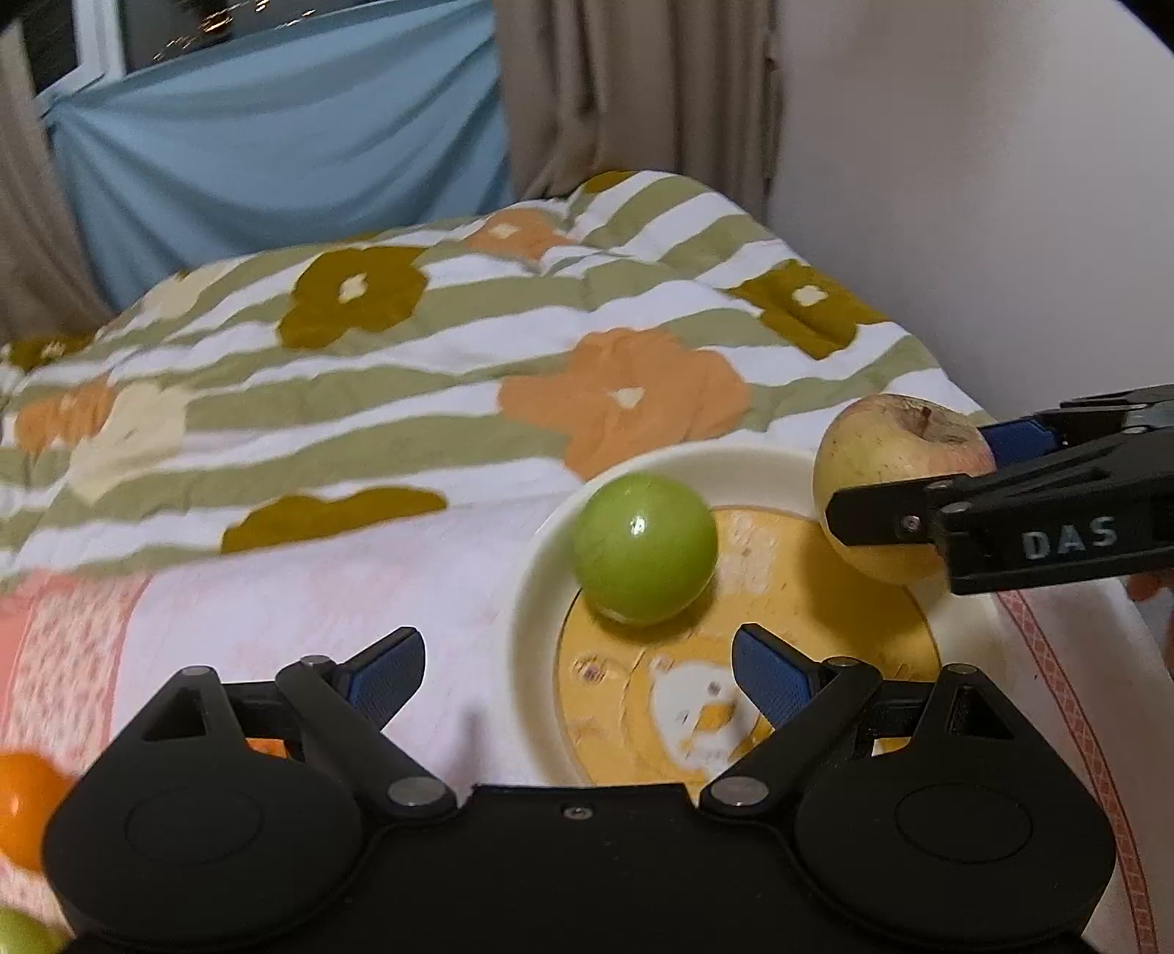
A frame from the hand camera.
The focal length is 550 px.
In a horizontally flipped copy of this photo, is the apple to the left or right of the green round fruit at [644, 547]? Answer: left
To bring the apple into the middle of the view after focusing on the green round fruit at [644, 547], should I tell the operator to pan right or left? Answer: right
